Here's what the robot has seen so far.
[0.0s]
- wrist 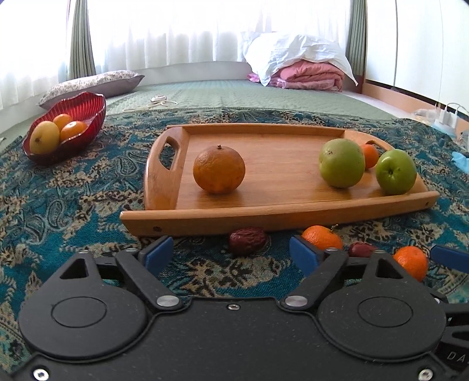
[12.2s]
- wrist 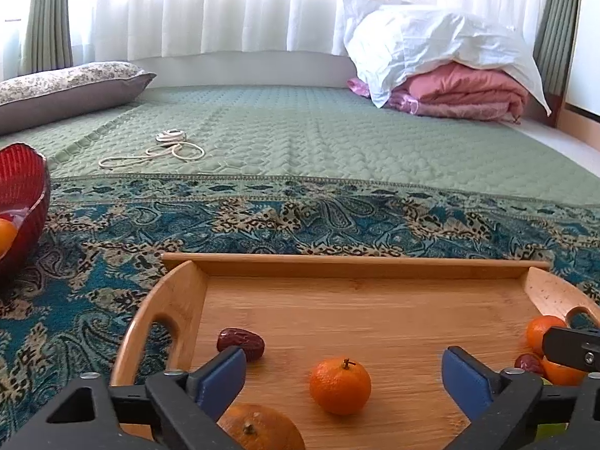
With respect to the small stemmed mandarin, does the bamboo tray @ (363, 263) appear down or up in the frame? Up.
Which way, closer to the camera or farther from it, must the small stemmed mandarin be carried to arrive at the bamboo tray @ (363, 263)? Farther.
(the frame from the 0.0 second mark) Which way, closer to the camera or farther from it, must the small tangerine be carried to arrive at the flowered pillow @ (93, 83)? Farther.
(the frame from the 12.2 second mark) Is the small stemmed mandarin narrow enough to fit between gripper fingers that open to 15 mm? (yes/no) No.
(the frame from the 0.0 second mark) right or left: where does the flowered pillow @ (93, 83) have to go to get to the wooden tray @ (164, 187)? Right.
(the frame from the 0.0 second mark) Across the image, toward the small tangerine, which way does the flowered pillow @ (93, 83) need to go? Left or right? Right.
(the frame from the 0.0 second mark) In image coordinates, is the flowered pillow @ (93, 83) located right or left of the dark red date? Left.
